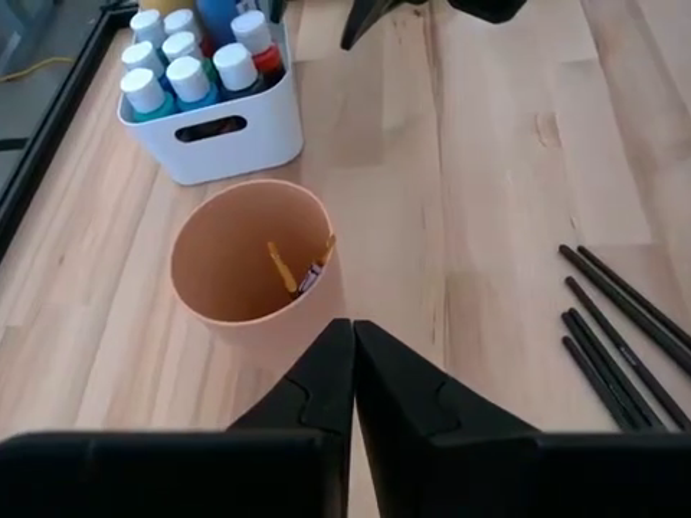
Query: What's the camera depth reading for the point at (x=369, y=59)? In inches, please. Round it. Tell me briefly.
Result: About 18 inches.
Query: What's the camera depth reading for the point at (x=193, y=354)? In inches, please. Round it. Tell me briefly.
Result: About 13 inches.
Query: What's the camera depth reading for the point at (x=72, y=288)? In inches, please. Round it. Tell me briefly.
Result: About 15 inches.
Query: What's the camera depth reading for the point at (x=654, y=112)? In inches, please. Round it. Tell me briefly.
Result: About 15 inches.
